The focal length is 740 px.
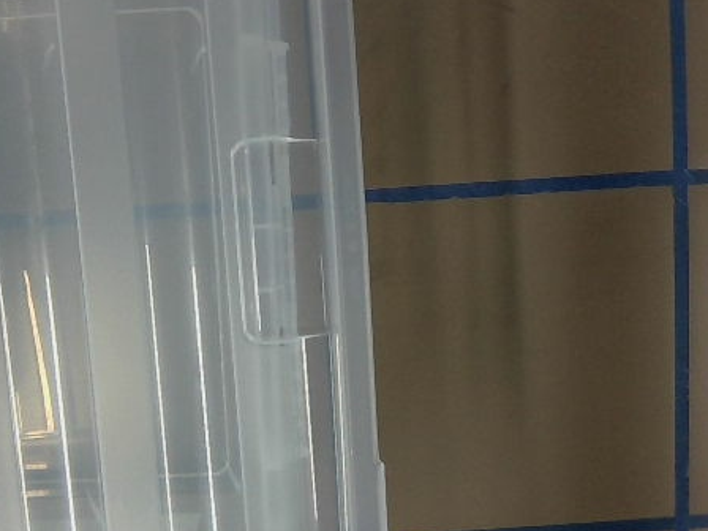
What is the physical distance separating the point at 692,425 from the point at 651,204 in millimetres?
156

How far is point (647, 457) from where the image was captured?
516 millimetres

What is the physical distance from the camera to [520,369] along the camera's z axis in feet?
1.661

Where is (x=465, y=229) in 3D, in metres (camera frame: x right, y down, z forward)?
(0.074, -0.024, 0.498)

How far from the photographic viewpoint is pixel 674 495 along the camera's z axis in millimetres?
519

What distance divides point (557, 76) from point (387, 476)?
291 millimetres

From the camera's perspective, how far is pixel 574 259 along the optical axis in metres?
0.504

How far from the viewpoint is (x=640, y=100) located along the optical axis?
50.0 cm

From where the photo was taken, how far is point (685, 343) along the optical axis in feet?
1.682

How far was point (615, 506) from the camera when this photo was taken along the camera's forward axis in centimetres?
51.7

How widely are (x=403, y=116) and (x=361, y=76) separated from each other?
38 millimetres

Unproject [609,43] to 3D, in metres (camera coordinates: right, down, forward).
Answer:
(0.166, -0.145, 0.496)

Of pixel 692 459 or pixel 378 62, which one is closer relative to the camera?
pixel 378 62

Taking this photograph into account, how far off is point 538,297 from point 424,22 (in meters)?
0.197

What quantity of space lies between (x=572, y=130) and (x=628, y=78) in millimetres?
49

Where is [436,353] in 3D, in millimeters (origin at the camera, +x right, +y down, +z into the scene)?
(56, 60, 502)

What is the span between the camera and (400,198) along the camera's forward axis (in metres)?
0.494

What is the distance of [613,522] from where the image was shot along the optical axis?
518mm

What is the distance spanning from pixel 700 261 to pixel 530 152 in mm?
138
